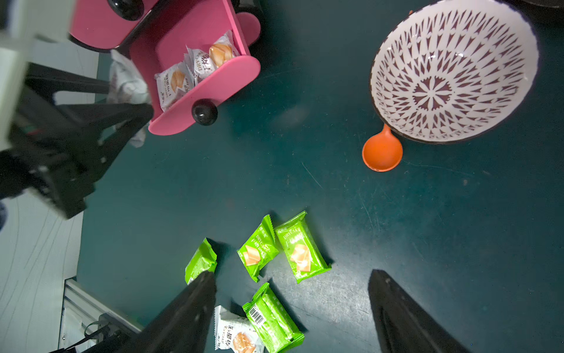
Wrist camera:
How far into the scene is pixel (305, 196), counting from the camera? around 0.272 m
How far is pixel (489, 87) from me, looking through this camera? around 0.178 m
I need to know which of pixel (227, 126) and pixel (83, 251) is farther from the camera. pixel (83, 251)
Which is nearer in depth, pixel (400, 211) or pixel (160, 193)? pixel (400, 211)
is pixel (266, 125) further away than 0.6 m from cam
Reply YES or NO. NO
Between pixel (227, 126) and pixel (489, 87), what's the distance? around 0.329 m
I want to know how far pixel (160, 193) is from pixel (305, 196). around 0.310 m
